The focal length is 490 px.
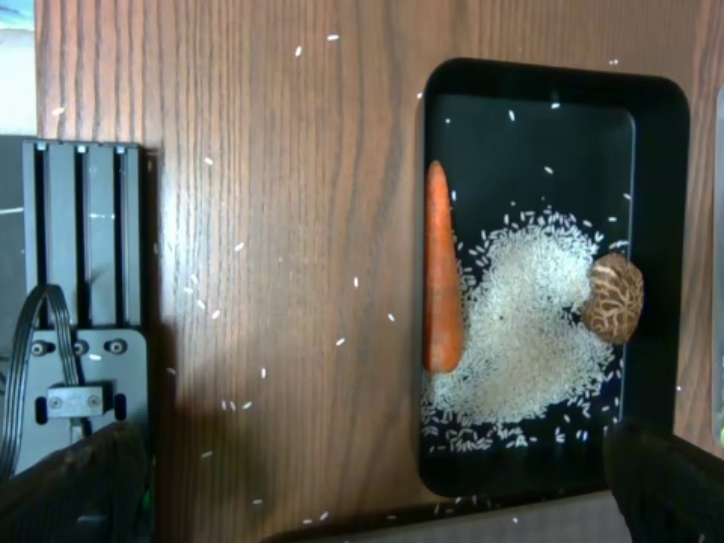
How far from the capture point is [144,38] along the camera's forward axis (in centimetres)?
29.0

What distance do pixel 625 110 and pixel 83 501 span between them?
38.4 cm

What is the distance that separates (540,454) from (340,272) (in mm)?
202

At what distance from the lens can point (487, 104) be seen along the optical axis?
327 mm

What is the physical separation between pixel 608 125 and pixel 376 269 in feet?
0.648

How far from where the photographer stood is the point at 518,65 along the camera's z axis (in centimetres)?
29.8

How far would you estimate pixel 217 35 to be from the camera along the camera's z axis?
297 millimetres

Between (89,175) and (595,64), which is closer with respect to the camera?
(89,175)

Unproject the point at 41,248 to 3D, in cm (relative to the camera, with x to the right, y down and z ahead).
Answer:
(-17.4, -1.3, 27.0)

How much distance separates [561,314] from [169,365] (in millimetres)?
268

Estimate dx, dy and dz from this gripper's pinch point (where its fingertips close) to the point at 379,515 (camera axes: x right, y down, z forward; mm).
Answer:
(10, 136, 245)

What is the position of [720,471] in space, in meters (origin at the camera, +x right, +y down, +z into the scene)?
(0.051, 0.029, 0.068)

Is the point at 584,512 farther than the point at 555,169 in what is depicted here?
Yes

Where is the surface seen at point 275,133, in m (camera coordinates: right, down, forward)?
(-0.054, -0.086, 0.308)

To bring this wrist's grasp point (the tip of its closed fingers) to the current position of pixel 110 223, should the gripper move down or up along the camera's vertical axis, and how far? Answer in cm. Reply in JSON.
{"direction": "up", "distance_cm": 6.0}

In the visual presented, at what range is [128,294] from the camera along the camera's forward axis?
0.921ft

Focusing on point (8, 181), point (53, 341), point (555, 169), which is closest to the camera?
point (53, 341)

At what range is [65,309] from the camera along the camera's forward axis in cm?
26.8

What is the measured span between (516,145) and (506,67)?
0.181 ft

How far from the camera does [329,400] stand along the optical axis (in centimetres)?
32.8

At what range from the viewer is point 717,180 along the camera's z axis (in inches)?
14.46

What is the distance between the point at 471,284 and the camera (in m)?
0.334

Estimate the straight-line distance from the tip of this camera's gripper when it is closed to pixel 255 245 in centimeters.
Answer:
23.2

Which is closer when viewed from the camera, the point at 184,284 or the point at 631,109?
the point at 184,284

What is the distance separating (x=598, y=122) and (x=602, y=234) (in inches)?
3.14

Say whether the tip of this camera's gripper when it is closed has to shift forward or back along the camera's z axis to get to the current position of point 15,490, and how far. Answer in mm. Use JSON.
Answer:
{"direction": "back", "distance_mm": 29}

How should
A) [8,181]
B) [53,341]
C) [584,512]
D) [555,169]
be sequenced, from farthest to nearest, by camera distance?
1. [584,512]
2. [555,169]
3. [8,181]
4. [53,341]
